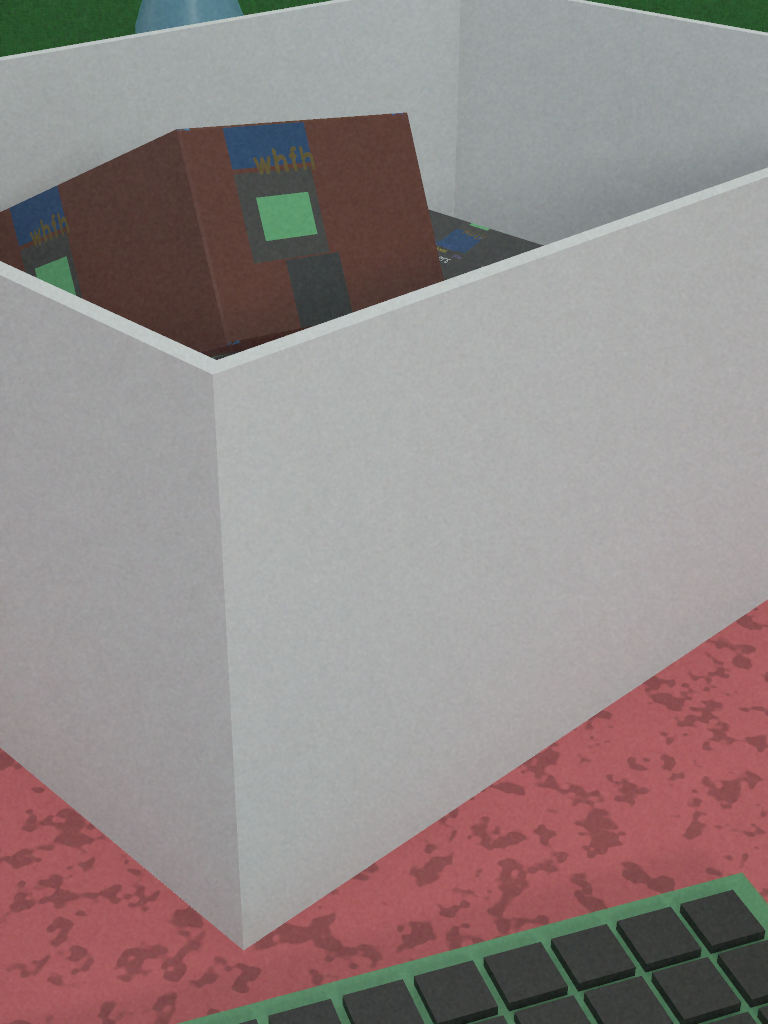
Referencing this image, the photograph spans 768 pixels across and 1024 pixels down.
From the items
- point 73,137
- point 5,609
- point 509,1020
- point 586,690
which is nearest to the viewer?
point 509,1020

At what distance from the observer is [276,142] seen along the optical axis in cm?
46.7

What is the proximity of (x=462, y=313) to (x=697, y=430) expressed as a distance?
0.440 feet

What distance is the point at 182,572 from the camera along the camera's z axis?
35.9 centimetres

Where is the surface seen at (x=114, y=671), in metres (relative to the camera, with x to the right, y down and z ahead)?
(-0.073, 0.043, 0.403)

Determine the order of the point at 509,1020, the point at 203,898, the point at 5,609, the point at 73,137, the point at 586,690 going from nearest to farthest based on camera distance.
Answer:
the point at 509,1020, the point at 203,898, the point at 5,609, the point at 586,690, the point at 73,137

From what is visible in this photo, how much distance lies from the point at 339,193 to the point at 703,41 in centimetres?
25.7

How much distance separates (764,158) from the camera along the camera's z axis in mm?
657

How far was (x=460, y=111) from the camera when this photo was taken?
2.547ft

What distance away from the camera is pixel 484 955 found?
0.38 metres

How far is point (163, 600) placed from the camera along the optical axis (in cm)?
37.0

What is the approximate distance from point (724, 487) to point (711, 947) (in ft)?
0.57

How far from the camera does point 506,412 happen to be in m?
0.40

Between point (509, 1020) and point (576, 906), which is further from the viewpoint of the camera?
point (576, 906)

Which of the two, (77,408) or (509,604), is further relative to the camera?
(509,604)

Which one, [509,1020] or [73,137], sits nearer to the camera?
[509,1020]

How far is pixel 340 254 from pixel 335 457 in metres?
0.14

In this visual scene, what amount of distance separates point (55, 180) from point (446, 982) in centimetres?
38.8

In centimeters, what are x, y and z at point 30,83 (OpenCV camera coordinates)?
(-14.2, -17.2, 59.7)

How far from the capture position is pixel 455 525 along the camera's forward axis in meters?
0.40

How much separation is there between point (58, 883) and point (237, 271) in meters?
0.19

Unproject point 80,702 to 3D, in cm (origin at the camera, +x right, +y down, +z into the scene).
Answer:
(-8.7, 5.4, 42.5)

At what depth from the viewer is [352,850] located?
424 mm
